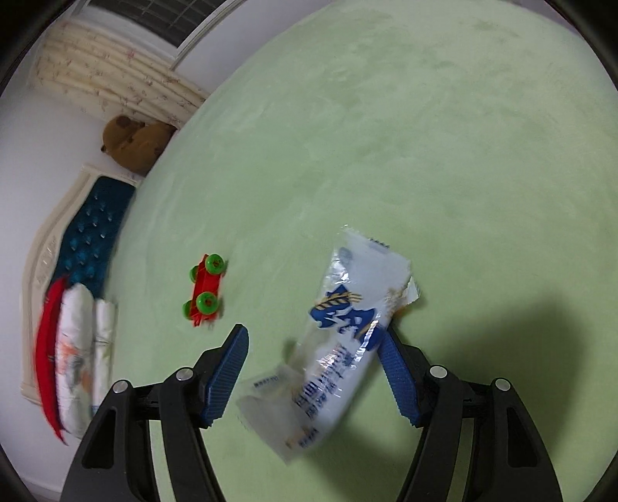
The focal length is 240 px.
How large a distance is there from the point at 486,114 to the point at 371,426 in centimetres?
19.0

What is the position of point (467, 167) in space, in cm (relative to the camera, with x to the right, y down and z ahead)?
(8.4, -5.4, 9.8)

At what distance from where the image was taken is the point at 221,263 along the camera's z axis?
20.9 cm

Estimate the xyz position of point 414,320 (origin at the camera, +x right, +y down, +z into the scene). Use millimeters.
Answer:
(46, 23, 98)

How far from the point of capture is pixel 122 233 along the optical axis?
1181mm

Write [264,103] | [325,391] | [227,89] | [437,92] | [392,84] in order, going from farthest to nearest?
[227,89] > [264,103] > [392,84] > [437,92] > [325,391]

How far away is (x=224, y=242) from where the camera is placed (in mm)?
230

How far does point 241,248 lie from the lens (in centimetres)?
20.4

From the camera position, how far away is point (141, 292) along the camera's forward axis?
17.45 inches

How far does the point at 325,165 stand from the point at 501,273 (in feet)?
0.462

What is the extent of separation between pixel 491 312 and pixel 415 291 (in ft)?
0.120

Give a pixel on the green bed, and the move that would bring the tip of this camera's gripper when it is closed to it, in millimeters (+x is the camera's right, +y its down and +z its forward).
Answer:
(425, 154), offset (67, -104, -12)

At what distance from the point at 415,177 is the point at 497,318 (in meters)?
0.086

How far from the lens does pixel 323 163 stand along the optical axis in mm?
171

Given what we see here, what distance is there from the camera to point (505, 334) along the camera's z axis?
0.070 metres

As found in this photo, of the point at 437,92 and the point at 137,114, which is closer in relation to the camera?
the point at 437,92

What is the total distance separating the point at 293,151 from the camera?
0.203m

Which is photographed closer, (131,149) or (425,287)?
(425,287)
